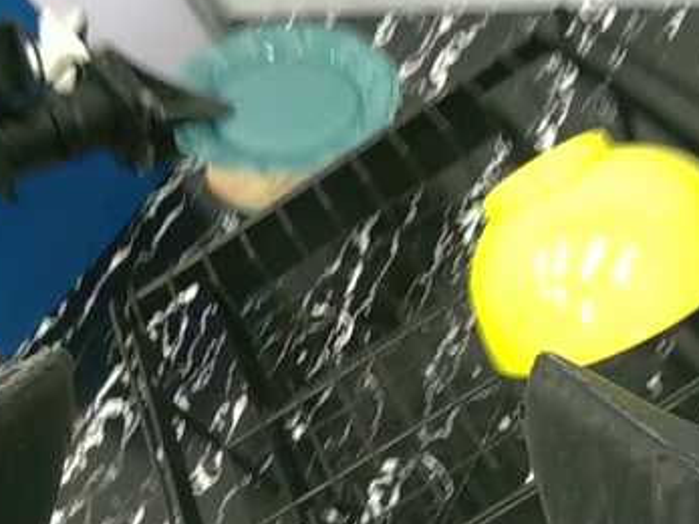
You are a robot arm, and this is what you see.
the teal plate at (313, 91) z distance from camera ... 723 mm
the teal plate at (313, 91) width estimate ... 160 mm
